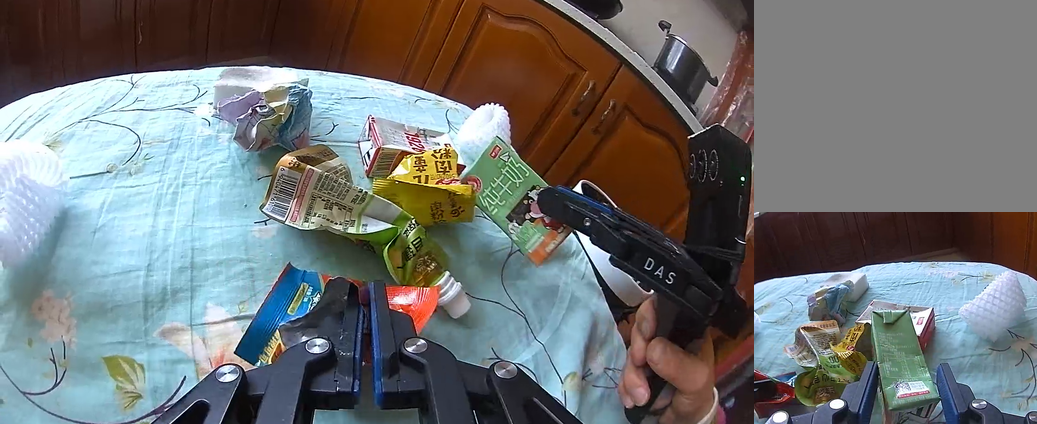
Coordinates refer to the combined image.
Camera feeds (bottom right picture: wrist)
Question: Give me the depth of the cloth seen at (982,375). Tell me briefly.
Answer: The cloth seen at (982,375) sits about 180 mm away.

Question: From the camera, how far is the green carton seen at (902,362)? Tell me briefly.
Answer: About 123 mm from the camera.

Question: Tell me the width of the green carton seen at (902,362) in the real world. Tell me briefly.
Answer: Probably around 31 mm.

